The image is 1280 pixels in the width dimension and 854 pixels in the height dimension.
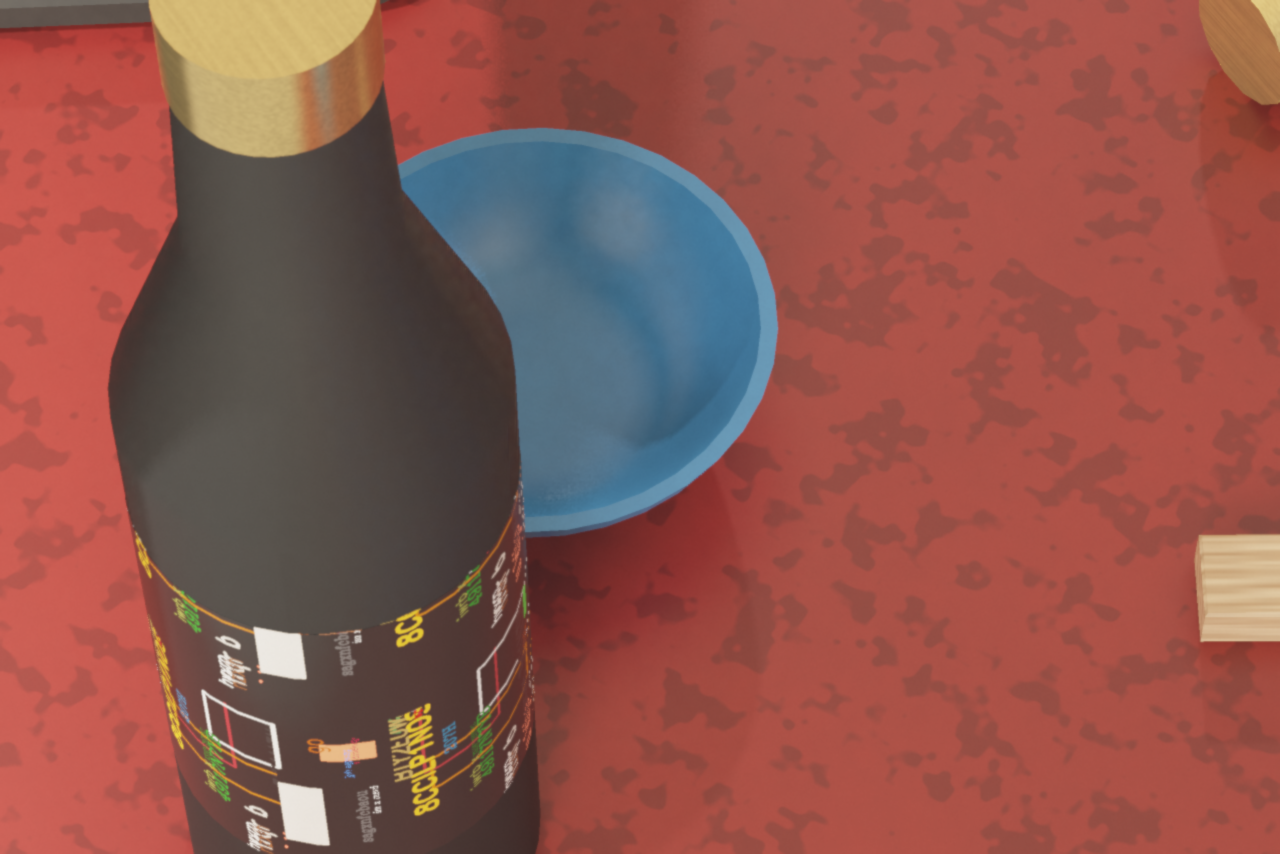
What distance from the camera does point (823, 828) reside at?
2.631 ft

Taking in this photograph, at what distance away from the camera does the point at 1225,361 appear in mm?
853

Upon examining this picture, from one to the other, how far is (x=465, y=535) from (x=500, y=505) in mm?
10

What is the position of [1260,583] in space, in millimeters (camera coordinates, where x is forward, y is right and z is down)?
(817, 108, 27)

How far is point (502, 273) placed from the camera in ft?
2.81

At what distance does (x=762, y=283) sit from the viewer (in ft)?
2.73

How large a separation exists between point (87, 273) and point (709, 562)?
131mm

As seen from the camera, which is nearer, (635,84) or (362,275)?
(362,275)

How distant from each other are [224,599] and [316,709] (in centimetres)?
3.0

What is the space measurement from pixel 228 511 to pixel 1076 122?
266mm

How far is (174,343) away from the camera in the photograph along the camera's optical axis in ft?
2.16

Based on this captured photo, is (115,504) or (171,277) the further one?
(115,504)

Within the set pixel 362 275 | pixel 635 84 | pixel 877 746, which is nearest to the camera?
pixel 362 275

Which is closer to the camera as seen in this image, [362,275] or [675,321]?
[362,275]

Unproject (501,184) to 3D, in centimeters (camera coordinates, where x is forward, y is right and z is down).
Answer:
(85.4, -2.5, -4.4)

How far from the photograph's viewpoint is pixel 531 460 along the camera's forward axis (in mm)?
838

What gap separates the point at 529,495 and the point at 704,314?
47 millimetres

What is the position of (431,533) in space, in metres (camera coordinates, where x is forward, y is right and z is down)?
(0.678, -0.030, 0.015)

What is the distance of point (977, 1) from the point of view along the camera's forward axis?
89.9 cm

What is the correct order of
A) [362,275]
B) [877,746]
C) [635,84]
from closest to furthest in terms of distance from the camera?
[362,275]
[877,746]
[635,84]

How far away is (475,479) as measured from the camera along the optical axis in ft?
2.23

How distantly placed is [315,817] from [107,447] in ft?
0.42

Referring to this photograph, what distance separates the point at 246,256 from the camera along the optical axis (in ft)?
2.08
